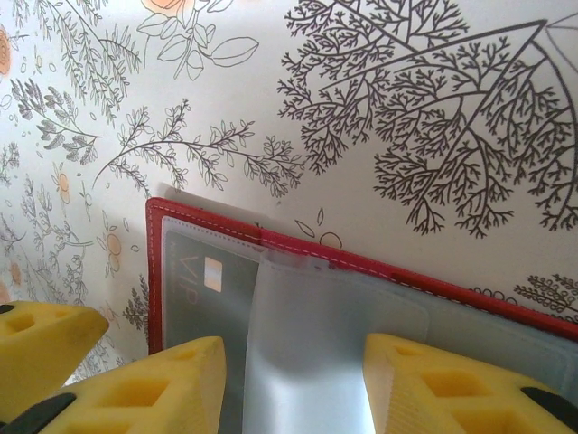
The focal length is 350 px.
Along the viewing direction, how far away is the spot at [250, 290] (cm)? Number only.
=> 11.2
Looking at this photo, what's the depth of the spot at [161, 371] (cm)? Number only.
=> 7.1
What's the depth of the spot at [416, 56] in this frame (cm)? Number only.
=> 8.0
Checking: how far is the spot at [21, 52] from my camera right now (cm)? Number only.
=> 20.6
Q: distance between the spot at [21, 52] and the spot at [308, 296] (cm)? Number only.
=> 23.0
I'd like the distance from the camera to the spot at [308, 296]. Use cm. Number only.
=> 9.9
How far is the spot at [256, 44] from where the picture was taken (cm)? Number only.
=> 10.6
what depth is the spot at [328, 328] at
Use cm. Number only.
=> 10.0
